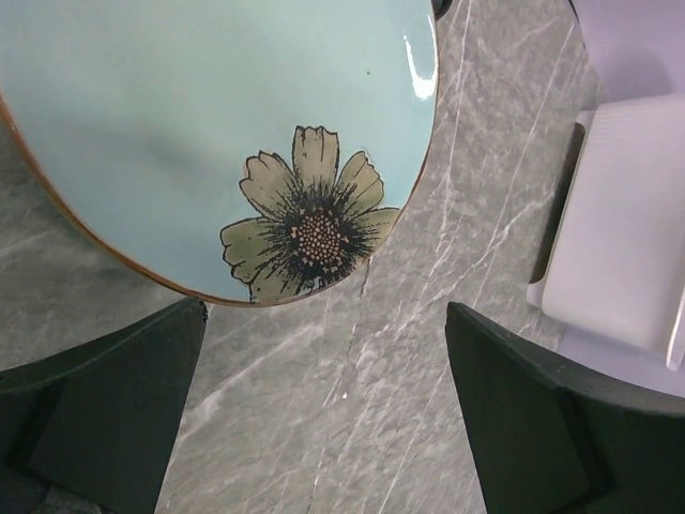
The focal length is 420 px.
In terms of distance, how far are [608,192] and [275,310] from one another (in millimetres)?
473

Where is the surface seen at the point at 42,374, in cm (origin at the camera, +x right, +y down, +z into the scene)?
(-5.7, 2.2, 7.9)

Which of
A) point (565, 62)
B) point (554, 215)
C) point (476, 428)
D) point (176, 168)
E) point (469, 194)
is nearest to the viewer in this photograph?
point (476, 428)

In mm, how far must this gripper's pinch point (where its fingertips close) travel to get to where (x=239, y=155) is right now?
74

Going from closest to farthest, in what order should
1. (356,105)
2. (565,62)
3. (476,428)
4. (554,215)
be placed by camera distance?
(476,428), (356,105), (565,62), (554,215)

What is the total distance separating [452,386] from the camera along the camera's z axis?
46.8 cm

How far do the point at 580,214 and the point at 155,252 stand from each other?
549 mm

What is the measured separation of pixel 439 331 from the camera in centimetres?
42.2

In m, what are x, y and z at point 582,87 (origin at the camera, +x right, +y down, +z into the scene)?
(0.335, -0.239, 0.575)

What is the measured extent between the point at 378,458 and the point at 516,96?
1.286ft

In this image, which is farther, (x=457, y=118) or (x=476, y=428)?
(x=457, y=118)

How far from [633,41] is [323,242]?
0.614 metres

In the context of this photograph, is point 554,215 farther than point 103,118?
Yes

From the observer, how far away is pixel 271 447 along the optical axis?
0.287 metres

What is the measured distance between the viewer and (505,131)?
0.438 meters

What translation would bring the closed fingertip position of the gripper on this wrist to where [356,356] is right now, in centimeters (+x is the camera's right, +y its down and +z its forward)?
(1.9, 5.9, 18.5)

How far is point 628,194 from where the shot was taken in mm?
505

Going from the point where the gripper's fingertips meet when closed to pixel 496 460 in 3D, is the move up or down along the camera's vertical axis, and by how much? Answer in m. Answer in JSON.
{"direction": "down", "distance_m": 0.031}

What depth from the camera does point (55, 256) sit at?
6.87 inches

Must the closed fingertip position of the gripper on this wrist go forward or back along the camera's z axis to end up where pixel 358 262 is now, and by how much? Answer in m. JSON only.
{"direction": "forward", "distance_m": 0.065}

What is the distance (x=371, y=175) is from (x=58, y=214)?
0.146 m

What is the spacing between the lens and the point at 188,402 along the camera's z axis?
0.767 feet

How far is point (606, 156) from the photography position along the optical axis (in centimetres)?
53.7

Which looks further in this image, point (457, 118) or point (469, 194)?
point (469, 194)

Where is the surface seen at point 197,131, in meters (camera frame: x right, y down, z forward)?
(-0.054, -0.049, 0.158)

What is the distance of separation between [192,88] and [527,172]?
44.4 cm

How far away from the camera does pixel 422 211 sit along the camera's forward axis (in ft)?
1.177
